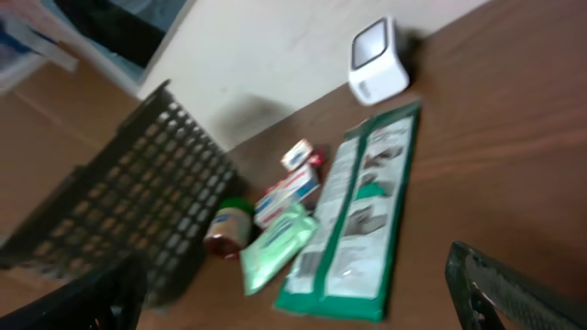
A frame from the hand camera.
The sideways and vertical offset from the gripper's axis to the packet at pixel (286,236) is 1 centimetre left and 18 centimetres down.
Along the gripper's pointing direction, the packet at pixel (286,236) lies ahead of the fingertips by 24 centimetres.
